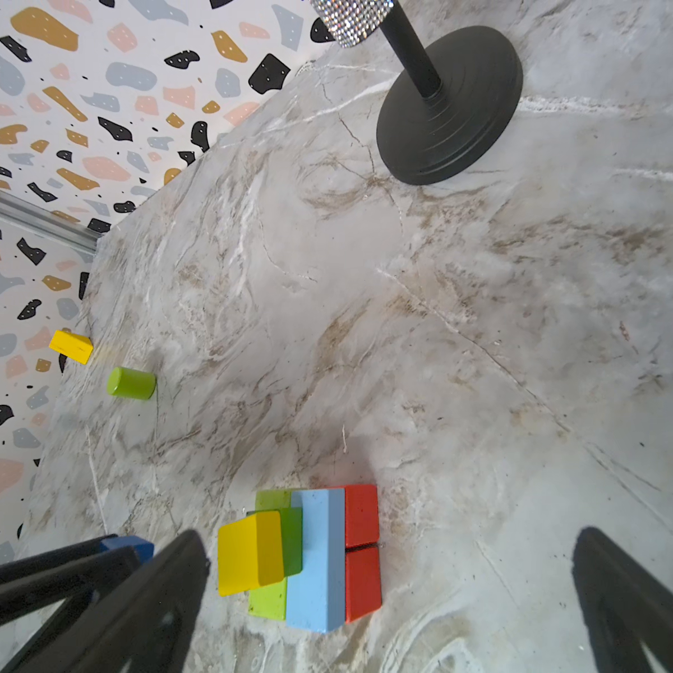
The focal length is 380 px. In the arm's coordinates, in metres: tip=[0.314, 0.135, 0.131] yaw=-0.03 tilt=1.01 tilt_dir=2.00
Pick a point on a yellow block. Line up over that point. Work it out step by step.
Yellow block: pixel (248, 553)
Where the gripper would land: (525, 525)
Error right in the image ≈ -0.107 m
Error up in the image ≈ -0.010 m
Image right, in the arm's axes = (cos(yaw), sin(yaw)) = (cos(-0.03), sin(-0.03)) = (1.000, -0.030)
Image up, in the arm's axes = (-sin(yaw), cos(yaw)) = (0.030, 1.000)
Move = error right × image right + error up × image up = -0.107 × (1.000, -0.030) + (-0.010) × (0.030, 1.000) = (-0.107, -0.007) m
Goal = tip + move = (0.314, 0.135) + (-0.107, -0.007) = (0.207, 0.128) m
Distance to move = √((-0.107)² + (-0.007)²) = 0.107 m
Lined up already (within 0.02 m)? 0.107 ≥ 0.02, so no
